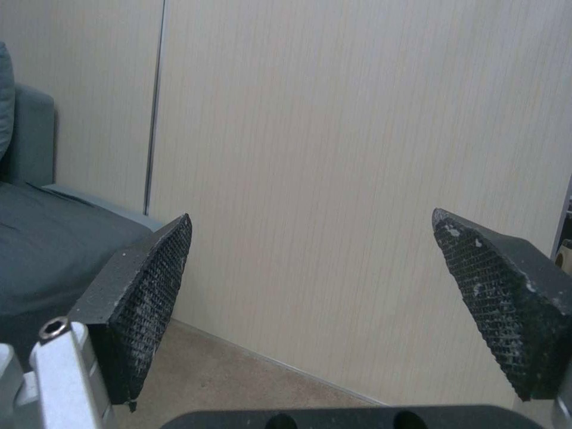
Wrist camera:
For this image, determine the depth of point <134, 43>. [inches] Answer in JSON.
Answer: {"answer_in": 40}
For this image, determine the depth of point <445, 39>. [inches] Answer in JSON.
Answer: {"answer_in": 32}
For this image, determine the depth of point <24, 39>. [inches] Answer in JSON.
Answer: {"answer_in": 44}
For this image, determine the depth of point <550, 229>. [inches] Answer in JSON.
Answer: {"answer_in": 31}
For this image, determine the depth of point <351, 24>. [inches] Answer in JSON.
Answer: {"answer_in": 34}
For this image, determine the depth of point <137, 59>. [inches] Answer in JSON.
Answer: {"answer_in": 41}
